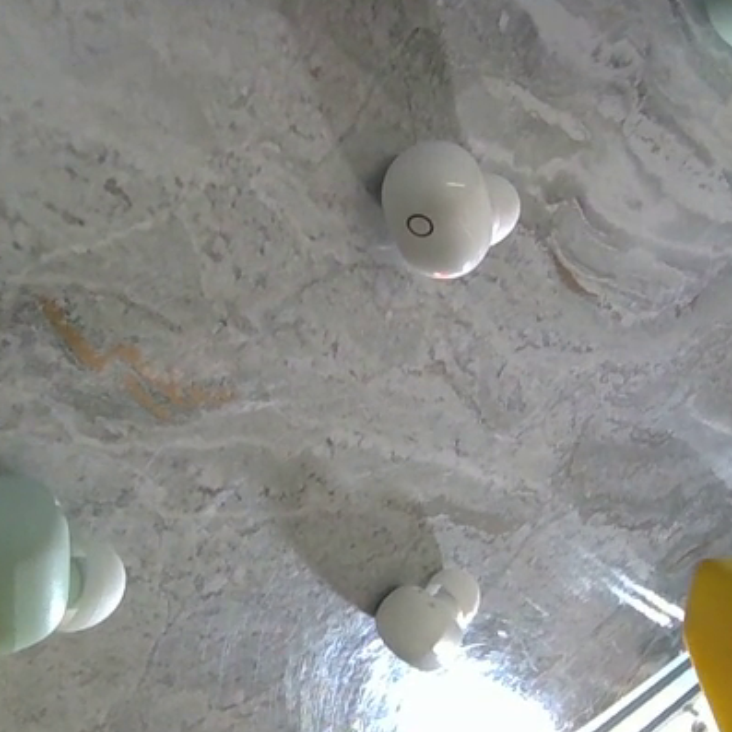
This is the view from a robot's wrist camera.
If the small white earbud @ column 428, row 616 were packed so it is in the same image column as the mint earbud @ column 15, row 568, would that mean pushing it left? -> Yes
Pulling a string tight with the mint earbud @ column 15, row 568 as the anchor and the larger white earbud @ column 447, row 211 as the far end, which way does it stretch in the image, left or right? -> Right
